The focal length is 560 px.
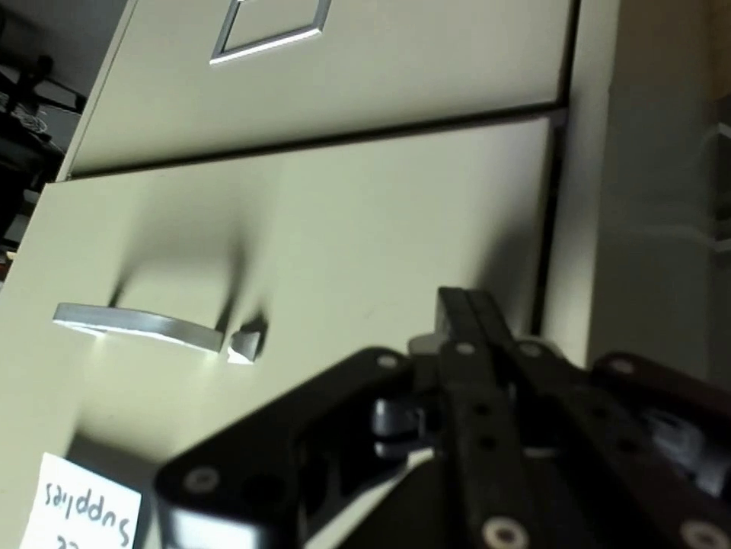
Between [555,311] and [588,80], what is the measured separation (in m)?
0.08

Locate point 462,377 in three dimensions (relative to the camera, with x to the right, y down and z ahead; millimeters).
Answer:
(20, 21, 116)

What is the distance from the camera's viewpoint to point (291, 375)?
0.721 feet

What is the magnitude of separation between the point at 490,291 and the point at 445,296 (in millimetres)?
30

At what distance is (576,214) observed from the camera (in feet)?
0.59

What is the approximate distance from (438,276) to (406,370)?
82 millimetres

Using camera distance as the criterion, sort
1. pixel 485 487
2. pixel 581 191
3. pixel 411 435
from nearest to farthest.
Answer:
pixel 485 487 < pixel 411 435 < pixel 581 191

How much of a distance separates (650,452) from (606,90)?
0.14 metres

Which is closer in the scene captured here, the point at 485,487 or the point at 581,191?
the point at 485,487

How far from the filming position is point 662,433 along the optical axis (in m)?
0.11

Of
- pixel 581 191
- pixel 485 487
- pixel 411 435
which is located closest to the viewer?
pixel 485 487

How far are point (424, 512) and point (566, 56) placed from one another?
0.591ft

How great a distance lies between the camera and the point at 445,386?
0.352 feet

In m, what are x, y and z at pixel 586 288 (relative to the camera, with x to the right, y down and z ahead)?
(0.067, 0.004, 0.172)

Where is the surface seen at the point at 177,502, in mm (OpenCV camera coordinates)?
(-27, 33, 79)

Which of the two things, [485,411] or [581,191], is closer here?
[485,411]

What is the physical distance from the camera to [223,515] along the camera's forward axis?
0.264 feet

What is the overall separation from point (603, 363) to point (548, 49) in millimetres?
136

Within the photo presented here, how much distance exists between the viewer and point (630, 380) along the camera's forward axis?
0.12 metres

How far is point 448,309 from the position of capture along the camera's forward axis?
0.500 ft

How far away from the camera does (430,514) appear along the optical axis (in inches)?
3.22

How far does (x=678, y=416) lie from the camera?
0.357 feet
